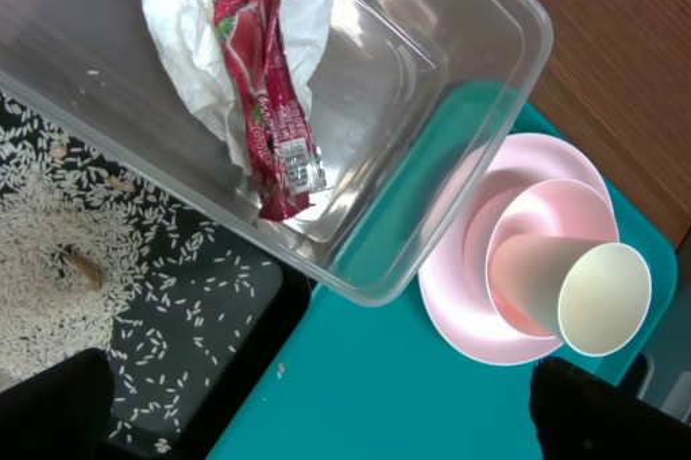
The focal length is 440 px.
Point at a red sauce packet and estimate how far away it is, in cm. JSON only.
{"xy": [270, 151], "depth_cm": 24.6}
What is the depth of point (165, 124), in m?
0.277
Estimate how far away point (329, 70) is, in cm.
30.2
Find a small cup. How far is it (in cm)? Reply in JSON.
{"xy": [572, 279], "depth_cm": 28.5}
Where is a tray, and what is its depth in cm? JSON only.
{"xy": [378, 394], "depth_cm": 34.8}
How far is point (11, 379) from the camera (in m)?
0.271
